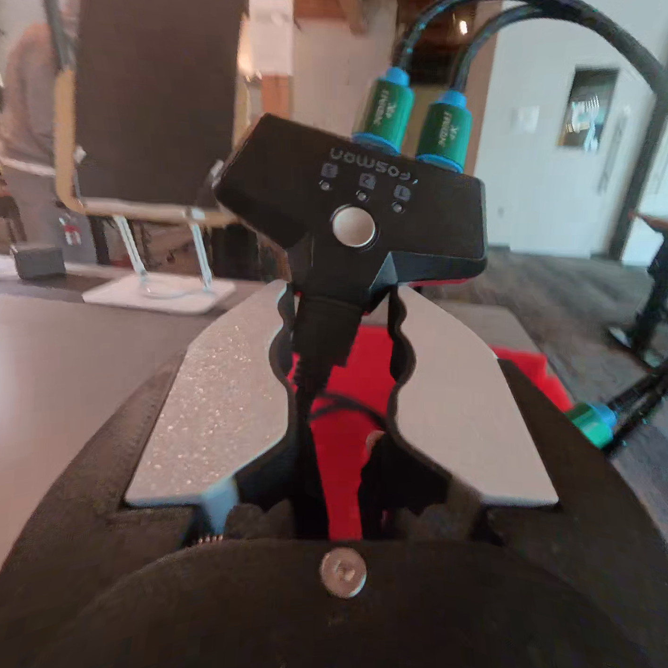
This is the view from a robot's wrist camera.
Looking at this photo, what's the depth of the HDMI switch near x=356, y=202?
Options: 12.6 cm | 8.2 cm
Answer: 12.6 cm
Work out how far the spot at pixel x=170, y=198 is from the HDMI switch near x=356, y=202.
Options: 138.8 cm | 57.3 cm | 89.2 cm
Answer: 57.3 cm
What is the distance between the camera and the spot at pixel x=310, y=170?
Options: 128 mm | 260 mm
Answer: 128 mm
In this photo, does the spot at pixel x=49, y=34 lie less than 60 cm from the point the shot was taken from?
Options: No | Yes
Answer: No
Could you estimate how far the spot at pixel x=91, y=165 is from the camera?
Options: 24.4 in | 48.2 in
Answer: 24.4 in
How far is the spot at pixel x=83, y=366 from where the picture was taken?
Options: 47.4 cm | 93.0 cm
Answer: 47.4 cm
